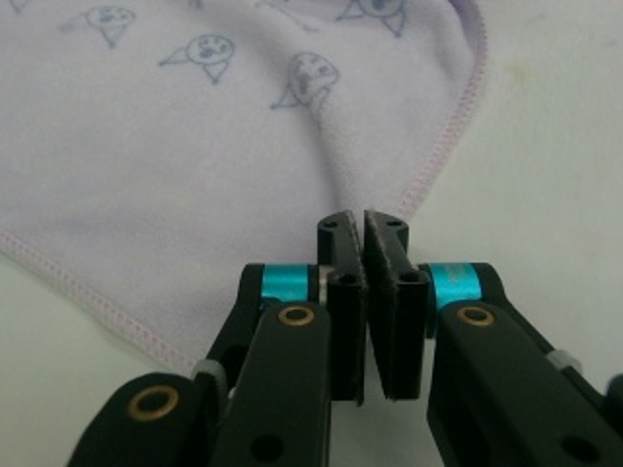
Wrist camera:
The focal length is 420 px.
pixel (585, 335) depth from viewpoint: 101 mm
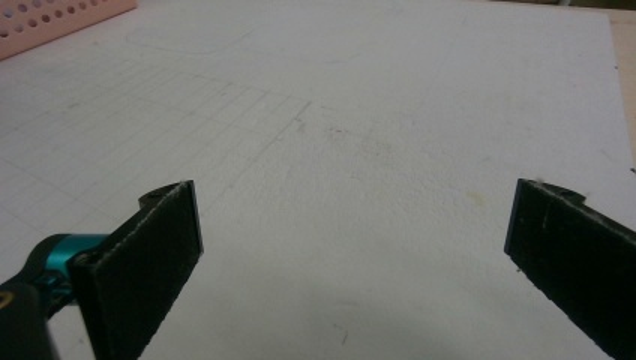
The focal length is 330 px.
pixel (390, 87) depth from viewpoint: 251 mm
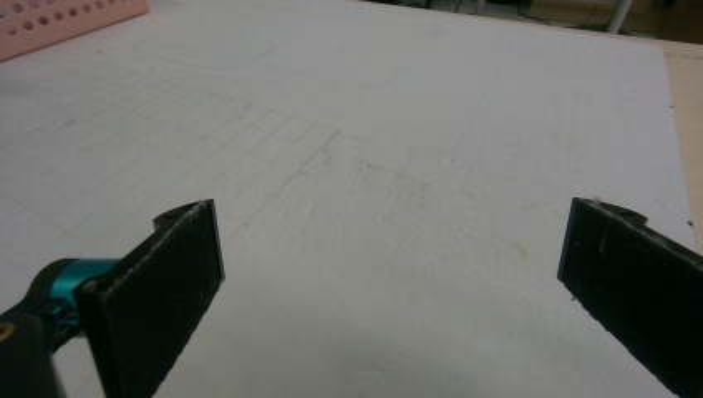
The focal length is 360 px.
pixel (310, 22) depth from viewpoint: 404 mm
